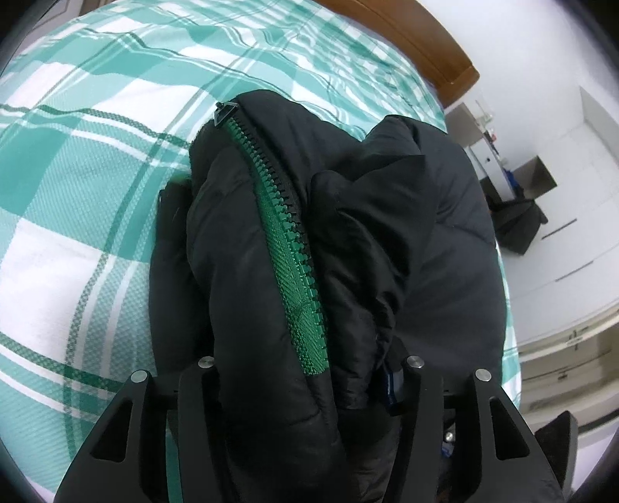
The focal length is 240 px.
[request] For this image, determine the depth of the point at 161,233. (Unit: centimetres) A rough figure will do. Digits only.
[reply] 13
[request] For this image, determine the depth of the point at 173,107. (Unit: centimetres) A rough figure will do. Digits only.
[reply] 17
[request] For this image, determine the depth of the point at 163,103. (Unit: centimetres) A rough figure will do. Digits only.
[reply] 16
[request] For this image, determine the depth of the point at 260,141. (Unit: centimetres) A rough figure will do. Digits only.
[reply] 11
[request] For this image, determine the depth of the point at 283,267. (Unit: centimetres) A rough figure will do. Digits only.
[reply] 9
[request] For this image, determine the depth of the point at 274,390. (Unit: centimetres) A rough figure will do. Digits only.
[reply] 7
